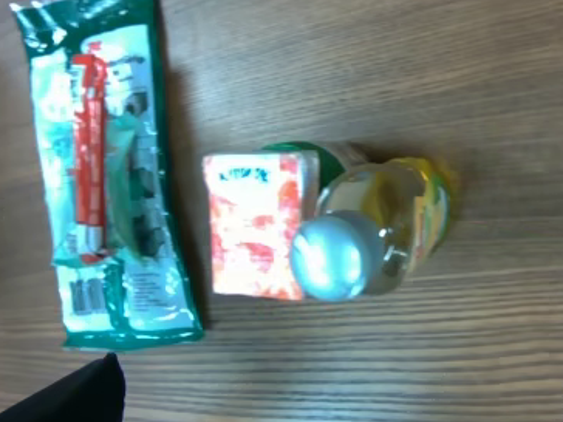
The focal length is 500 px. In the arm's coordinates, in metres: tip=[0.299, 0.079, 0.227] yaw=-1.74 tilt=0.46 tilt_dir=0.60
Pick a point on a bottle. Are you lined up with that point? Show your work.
Bottle: at (373, 234)
Going straight down, the gripper lands at: (470, 219)
Offset right in the image ≈ -0.022 m
Offset up in the image ≈ 0.014 m (measured parallel to the ground, though from here the point appears below the landing spot)
Image right, in the arm's axes = (cos(yaw), sin(yaw)) = (cos(-1.74), sin(-1.74)) = (-0.168, -0.986)
Image up, in the arm's axes = (-sin(yaw), cos(yaw)) = (0.986, -0.168)
Move = offset right × image right + offset up × image up = -0.022 × (-0.168, -0.986) + 0.014 × (0.986, -0.168) = (0.018, 0.019) m
New position = tip + move = (0.299, 0.079) + (0.018, 0.019) = (0.317, 0.098) m
Length of the move = √(0.018² + 0.019²) = 0.026 m
Lined up (within 0.02 m)? 0.026 ≥ 0.02, so no
